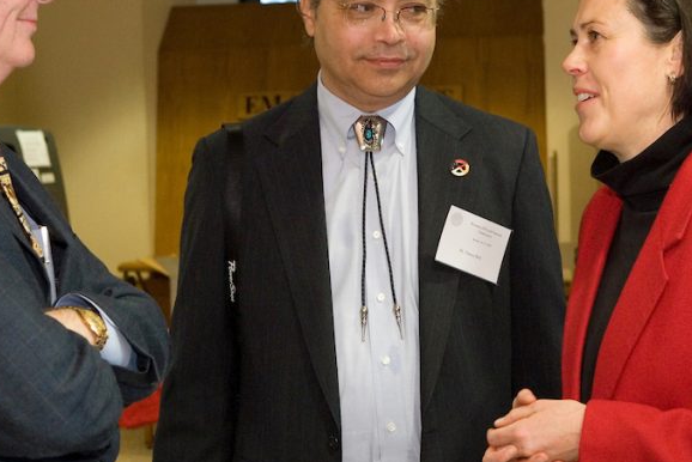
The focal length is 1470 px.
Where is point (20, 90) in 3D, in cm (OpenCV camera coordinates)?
(-201, -87, 908)

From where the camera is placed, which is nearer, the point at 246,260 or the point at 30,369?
the point at 30,369

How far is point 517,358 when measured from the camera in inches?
98.1

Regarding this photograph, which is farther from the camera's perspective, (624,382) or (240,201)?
(240,201)

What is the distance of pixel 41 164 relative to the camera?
766 cm

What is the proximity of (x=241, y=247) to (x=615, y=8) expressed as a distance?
762mm

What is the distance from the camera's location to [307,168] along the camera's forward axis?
2498 millimetres

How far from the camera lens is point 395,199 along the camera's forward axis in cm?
249

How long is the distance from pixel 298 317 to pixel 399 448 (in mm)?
266

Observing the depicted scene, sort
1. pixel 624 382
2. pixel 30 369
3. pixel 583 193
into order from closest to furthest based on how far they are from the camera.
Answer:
1. pixel 30 369
2. pixel 624 382
3. pixel 583 193

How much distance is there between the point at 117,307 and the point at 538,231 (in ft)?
2.88

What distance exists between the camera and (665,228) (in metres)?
2.02

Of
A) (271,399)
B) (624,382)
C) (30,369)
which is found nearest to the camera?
(30,369)

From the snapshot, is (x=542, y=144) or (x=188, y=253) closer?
(x=188, y=253)

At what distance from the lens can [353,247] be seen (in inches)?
96.9

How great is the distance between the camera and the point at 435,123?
8.32ft

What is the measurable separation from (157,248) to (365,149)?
652cm

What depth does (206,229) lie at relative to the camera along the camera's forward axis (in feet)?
8.16

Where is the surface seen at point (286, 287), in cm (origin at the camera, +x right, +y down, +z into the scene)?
(-10, 9, 242)

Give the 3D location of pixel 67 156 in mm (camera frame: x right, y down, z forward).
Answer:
(-1706, -459, 9006)

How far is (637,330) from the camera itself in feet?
6.58

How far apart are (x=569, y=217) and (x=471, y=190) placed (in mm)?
5839

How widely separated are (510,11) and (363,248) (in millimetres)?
6423
